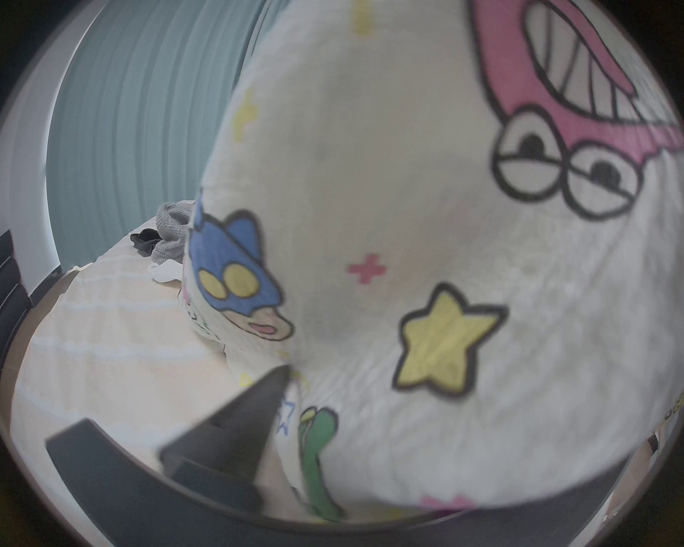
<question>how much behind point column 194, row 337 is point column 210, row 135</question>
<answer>Close to 67.7 cm.</answer>
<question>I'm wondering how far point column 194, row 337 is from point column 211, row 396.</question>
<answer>Estimated: 6.6 cm.</answer>
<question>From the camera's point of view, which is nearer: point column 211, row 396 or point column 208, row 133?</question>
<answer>Point column 211, row 396, it seems.</answer>
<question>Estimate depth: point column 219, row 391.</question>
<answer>Approximately 10.7 cm.</answer>
